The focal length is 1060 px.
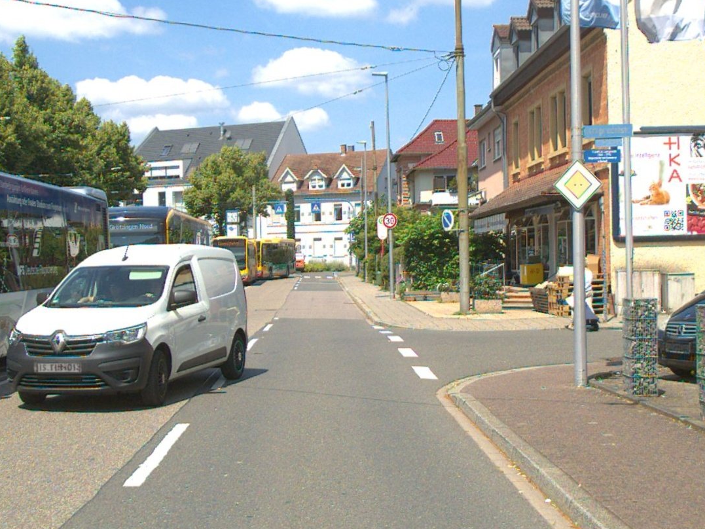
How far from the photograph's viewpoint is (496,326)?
2612 cm

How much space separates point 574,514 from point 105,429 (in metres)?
5.14

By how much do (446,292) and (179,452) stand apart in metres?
30.0

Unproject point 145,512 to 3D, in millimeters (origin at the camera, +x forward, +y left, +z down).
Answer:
(6622, 1295, 1483)

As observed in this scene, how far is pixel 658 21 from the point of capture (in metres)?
15.1

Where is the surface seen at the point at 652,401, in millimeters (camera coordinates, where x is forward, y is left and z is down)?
(10654, -3029, 1318)

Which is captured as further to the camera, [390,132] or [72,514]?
[390,132]

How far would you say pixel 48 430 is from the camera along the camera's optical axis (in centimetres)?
1012

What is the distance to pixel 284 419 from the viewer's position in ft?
35.2

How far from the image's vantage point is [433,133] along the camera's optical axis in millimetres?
79625

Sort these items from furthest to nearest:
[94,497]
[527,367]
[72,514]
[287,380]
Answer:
1. [527,367]
2. [287,380]
3. [94,497]
4. [72,514]

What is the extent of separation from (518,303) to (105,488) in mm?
25903

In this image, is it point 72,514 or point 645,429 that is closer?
point 72,514

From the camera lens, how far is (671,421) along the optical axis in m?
9.57

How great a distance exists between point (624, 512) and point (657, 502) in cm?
25

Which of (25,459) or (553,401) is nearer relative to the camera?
(25,459)

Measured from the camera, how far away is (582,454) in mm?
8054

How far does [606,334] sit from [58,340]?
1335 centimetres

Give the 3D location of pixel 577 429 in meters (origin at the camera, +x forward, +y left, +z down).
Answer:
(9.40, -2.00, 1.40)

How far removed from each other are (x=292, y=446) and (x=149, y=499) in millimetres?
2304

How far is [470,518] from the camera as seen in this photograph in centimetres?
661

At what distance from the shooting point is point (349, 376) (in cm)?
1509

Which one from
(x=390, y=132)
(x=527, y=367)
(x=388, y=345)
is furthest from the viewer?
(x=390, y=132)
